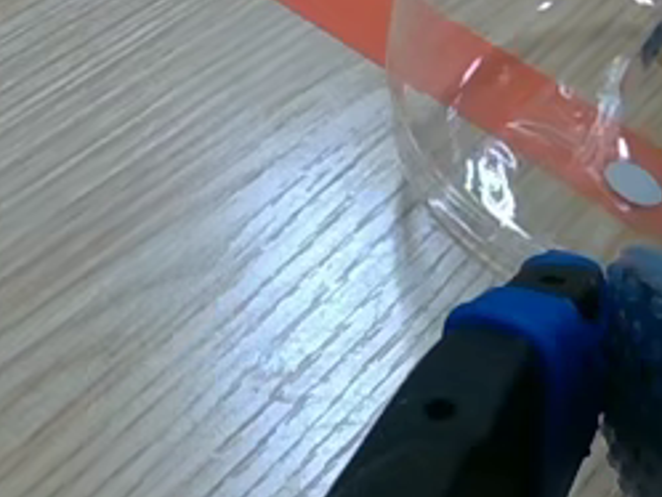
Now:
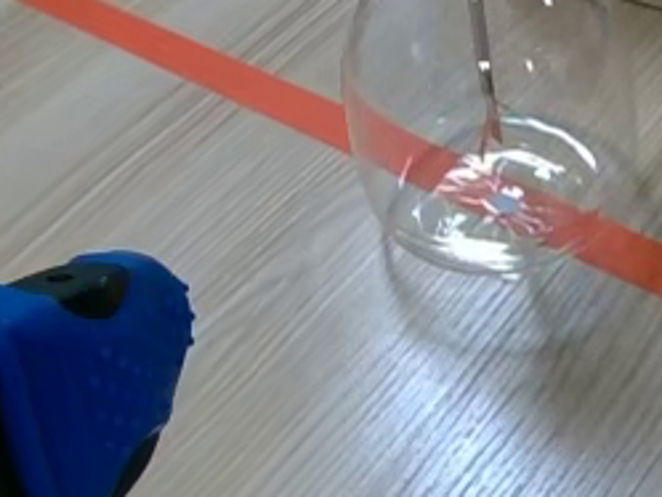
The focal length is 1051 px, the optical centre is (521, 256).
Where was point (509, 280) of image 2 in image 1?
hidden
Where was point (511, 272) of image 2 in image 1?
hidden
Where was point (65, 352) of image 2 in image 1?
on the gripper
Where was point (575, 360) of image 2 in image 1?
out of view
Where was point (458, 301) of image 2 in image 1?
hidden
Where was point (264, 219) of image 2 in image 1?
[170, 134]
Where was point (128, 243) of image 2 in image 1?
out of view
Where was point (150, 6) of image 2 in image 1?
out of view
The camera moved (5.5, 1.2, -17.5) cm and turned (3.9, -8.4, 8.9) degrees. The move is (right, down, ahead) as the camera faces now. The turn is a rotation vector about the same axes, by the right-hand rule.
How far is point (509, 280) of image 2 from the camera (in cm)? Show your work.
Same point in image 1: hidden, so can't triangulate
Estimated depth ≈ 34.7 cm
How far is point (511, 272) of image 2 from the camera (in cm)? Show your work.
Same point in image 1: hidden, so can't triangulate
Estimated depth ≈ 34.7 cm
